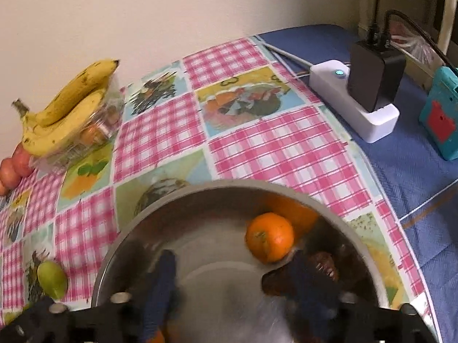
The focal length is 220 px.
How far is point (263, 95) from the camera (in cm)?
25.1
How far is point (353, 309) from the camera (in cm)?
6.4
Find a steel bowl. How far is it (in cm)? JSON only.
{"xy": [224, 322], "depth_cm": 16.2}
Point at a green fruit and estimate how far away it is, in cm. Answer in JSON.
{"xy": [51, 276], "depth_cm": 18.4}
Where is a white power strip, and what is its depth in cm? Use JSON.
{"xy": [329, 76], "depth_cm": 21.6}
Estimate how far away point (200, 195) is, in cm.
18.2
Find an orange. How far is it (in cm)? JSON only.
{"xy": [270, 233], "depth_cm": 15.4}
